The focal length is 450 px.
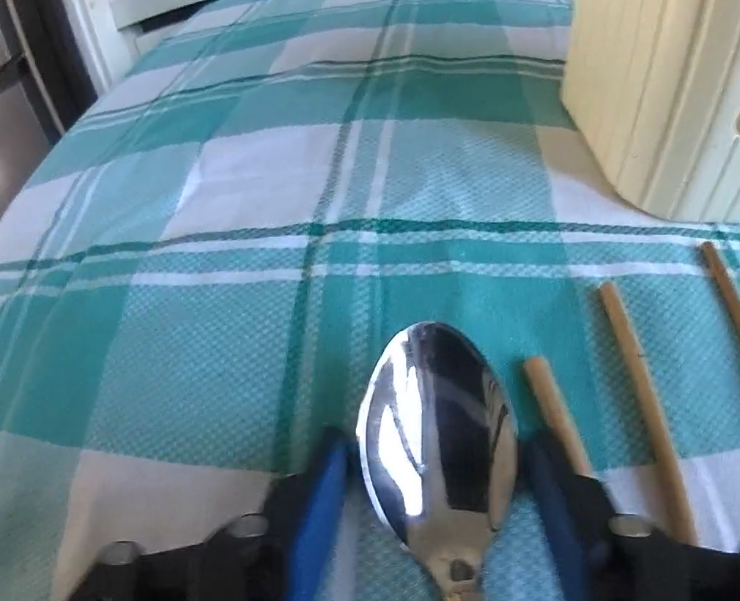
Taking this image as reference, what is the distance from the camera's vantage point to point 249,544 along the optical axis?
2.84 inches

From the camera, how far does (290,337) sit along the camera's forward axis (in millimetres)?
149

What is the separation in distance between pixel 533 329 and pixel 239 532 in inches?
4.17

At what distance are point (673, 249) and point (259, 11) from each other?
480 mm

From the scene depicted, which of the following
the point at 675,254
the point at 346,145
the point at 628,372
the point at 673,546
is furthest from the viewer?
the point at 346,145

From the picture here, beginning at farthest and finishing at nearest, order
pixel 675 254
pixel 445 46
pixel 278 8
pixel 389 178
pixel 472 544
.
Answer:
1. pixel 278 8
2. pixel 445 46
3. pixel 389 178
4. pixel 675 254
5. pixel 472 544

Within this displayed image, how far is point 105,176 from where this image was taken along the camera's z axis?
0.24m

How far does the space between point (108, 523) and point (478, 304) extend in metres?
0.14

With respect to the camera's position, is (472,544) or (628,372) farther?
(628,372)

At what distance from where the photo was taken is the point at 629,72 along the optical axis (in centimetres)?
14.5

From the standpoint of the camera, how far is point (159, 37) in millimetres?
563

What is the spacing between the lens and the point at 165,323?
161 millimetres

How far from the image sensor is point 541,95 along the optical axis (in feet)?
0.76

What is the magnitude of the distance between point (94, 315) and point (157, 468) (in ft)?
0.27

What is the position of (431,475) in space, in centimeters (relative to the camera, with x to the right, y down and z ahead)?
(1.4, 4.1, 9.9)

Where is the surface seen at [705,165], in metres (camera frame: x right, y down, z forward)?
(0.128, -0.056, 0.136)

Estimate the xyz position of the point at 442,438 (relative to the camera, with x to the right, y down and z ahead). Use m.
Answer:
(0.016, 0.032, 0.102)

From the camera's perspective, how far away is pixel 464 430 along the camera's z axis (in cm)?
10.3

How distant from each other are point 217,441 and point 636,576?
0.12 metres

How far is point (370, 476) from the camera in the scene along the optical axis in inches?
3.96

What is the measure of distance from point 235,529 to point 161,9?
0.71 m

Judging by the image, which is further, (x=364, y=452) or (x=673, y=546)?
(x=364, y=452)
